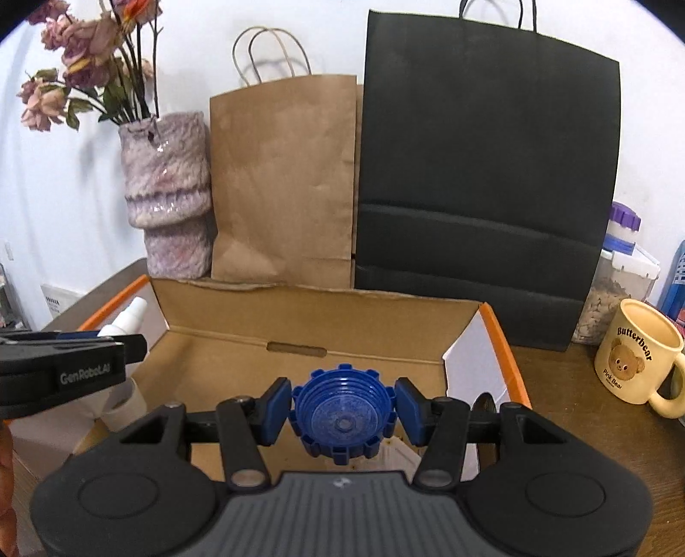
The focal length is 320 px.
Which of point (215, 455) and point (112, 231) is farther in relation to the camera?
point (112, 231)

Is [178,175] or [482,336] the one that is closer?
[482,336]

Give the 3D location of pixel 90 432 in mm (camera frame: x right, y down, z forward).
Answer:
(-217, 105, 192)

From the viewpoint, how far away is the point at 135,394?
0.208 meters

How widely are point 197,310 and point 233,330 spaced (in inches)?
1.73

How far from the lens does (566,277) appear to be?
0.261m

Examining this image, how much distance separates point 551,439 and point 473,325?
18.9 cm

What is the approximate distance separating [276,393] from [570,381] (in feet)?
0.966

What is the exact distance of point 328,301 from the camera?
0.882 feet

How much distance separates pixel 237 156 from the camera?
1.143ft

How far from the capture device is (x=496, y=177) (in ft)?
0.795

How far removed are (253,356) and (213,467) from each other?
0.121 metres

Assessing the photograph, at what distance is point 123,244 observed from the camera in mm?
553

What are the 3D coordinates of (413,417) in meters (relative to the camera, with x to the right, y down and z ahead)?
(0.023, 0.036, 0.100)

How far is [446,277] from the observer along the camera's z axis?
0.301 m

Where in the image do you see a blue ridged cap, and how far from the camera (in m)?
(343, 422), 0.131 m

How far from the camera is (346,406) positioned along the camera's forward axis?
13.7 centimetres

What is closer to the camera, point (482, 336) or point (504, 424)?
point (504, 424)
